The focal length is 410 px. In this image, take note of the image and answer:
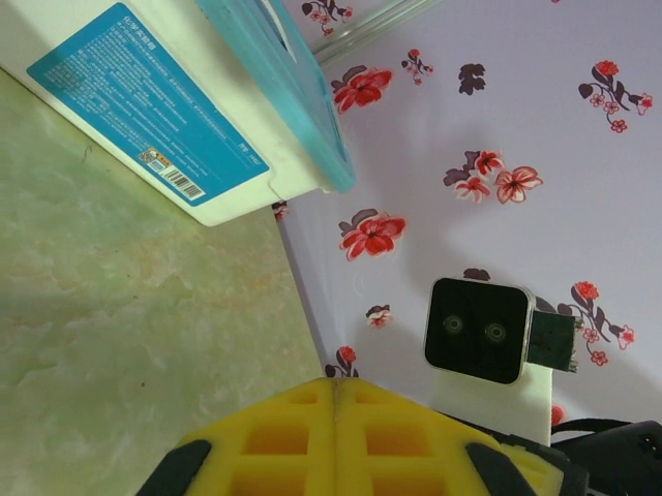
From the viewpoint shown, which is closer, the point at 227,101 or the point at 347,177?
the point at 227,101

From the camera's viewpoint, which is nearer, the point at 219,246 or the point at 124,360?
the point at 124,360

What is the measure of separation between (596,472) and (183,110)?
37.4 cm

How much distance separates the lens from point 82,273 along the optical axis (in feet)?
0.980

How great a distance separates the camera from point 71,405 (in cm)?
25.2

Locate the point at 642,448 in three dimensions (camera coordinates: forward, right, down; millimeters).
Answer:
(199, 154, 100)

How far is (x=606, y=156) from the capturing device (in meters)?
0.599

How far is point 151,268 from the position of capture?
368mm

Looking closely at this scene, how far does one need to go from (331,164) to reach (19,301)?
0.266 metres

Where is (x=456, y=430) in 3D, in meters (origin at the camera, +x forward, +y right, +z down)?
(0.067, 0.021, 0.031)

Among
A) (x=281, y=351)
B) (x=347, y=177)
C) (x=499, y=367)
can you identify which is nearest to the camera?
(x=499, y=367)

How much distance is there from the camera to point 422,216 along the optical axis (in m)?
0.679

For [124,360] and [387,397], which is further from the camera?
[124,360]

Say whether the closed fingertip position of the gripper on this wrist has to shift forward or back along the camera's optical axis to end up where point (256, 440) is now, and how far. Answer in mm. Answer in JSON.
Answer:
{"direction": "back", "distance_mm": 25}

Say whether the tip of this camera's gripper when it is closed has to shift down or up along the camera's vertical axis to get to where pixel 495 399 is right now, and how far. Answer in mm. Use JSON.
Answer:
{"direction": "down", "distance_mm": 35}

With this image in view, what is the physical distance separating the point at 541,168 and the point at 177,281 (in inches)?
21.76

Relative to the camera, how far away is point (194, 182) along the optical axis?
1.347 feet

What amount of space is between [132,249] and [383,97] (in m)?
0.539

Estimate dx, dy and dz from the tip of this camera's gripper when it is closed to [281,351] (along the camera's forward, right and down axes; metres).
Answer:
(0.430, -0.065, 0.105)

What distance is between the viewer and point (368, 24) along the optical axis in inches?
28.93

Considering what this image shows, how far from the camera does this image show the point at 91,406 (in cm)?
26.4

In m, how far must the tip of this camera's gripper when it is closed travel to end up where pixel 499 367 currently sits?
0.103

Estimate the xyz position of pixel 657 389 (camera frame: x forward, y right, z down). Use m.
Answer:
(0.535, 0.434, 0.188)

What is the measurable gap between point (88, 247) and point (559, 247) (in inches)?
23.73

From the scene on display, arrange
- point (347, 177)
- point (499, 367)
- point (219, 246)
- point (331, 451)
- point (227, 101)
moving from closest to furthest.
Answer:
point (331, 451) < point (499, 367) < point (227, 101) < point (347, 177) < point (219, 246)

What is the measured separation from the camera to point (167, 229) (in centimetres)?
41.3

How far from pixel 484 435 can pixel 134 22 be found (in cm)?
33.1
